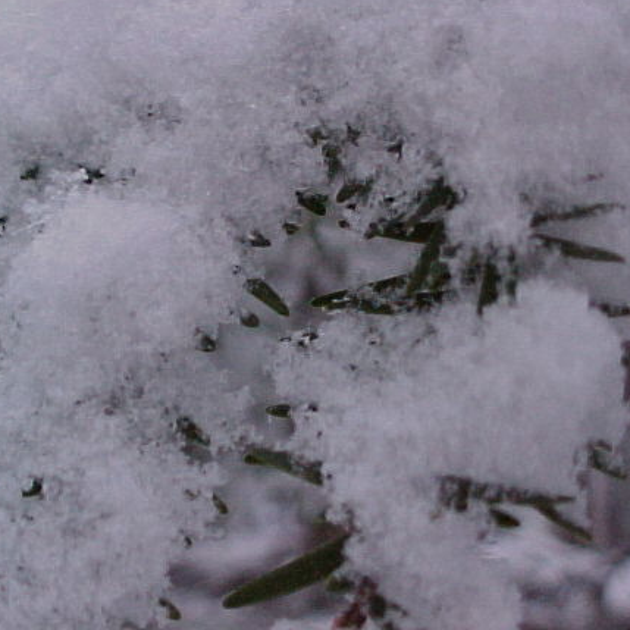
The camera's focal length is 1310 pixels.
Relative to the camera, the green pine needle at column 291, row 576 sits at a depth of 163 millimetres.
